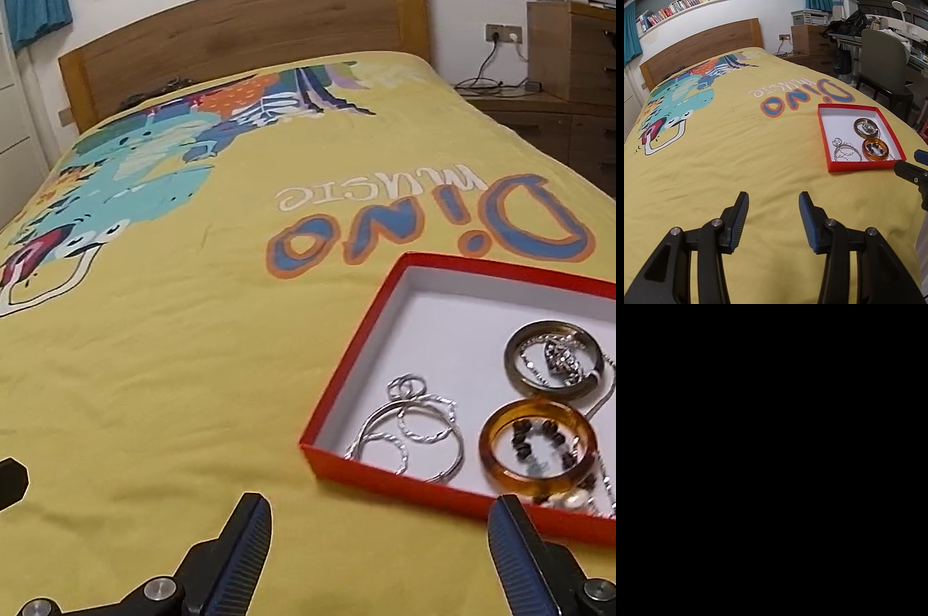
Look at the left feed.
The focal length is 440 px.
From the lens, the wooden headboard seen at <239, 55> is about 1.631 meters away.
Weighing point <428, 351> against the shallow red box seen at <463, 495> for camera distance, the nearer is the shallow red box seen at <463, 495>.
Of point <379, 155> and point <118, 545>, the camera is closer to point <118, 545>.
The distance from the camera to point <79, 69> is 1.615 meters.
